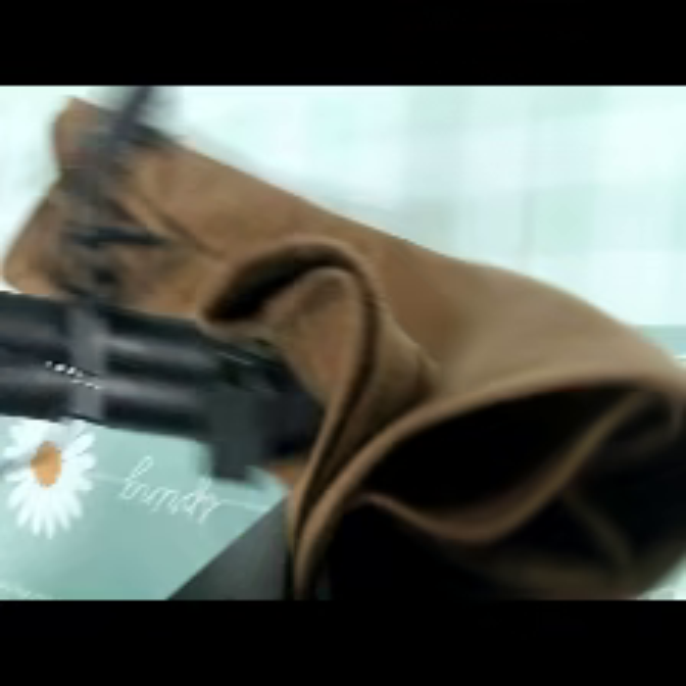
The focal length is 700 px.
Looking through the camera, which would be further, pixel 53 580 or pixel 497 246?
pixel 53 580

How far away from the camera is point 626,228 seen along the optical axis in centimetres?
37.5

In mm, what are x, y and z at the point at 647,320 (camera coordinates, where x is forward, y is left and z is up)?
(366, -182, 32)

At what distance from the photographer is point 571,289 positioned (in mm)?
388

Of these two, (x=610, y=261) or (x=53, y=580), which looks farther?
(x=53, y=580)

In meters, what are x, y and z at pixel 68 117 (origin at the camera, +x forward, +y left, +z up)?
(0.639, 0.208, 0.239)

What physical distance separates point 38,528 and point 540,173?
19.33 inches

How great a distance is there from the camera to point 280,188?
504mm

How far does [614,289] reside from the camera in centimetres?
37.6

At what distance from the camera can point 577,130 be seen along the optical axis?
39.4 centimetres

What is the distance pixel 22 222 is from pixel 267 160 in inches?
11.11

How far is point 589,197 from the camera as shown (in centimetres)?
38.7

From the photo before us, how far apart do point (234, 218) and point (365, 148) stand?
10.5 cm

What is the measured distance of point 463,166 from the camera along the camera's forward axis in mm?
429

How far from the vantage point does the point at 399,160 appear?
17.87 inches

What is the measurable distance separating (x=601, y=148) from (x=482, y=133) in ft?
0.233

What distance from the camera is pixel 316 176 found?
1.607 ft

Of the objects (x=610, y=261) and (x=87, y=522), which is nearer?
(x=610, y=261)

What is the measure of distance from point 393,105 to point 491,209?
4.07 inches

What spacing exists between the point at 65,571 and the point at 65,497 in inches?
2.40

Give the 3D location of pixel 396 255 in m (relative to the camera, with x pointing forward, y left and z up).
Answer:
(0.441, -0.062, 0.079)
